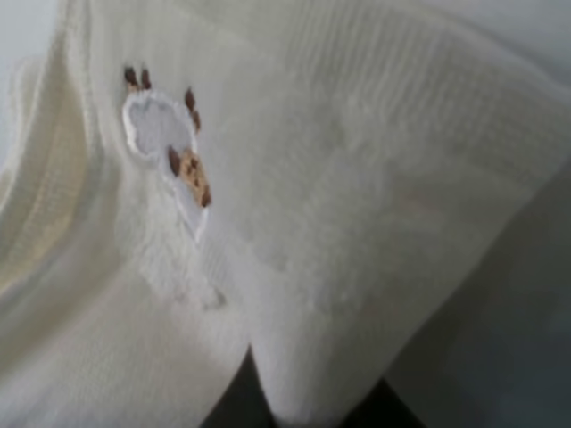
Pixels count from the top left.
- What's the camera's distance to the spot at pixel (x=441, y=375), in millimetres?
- 108 millimetres.
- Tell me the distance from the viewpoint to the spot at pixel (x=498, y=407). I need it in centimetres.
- 9.0 centimetres.
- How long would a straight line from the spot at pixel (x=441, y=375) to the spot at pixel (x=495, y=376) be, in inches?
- 0.5 inches.
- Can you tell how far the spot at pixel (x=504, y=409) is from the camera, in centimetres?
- 8.8 centimetres.
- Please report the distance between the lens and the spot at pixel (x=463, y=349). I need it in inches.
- 4.1 inches.
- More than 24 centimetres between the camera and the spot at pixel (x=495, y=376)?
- No.
